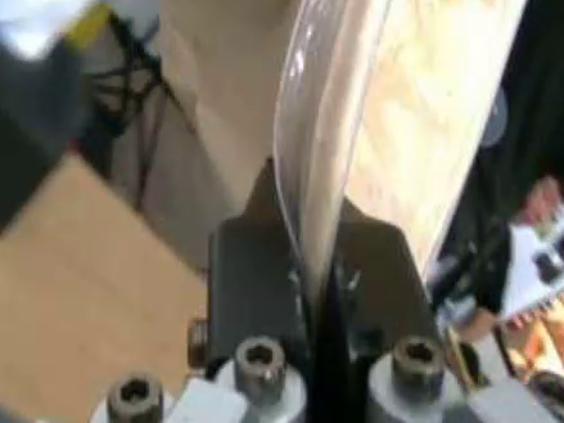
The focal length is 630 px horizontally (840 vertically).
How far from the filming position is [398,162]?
6.65 inches

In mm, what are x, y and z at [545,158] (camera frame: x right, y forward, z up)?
(460, 1129, 70)

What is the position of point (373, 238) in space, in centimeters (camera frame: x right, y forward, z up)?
(1.8, 12.8, -0.4)

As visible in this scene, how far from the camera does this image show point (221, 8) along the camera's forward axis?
0.161 meters

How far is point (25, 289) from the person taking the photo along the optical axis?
50.1 cm

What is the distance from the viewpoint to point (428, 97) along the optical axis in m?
0.172

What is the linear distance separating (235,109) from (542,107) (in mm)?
1032

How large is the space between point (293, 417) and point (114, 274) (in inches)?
21.41

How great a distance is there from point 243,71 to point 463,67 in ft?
0.198

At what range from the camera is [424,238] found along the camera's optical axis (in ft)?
0.558

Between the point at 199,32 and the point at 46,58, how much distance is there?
38.9 cm

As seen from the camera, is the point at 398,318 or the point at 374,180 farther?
the point at 374,180

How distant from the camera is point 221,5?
6.31 inches

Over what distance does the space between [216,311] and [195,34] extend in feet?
0.267

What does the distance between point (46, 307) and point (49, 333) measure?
20 millimetres

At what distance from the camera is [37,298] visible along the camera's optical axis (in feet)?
1.670

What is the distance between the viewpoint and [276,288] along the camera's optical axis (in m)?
0.114

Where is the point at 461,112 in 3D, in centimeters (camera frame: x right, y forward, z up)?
(4.9, 17.5, 2.0)

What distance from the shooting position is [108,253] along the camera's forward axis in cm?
62.0
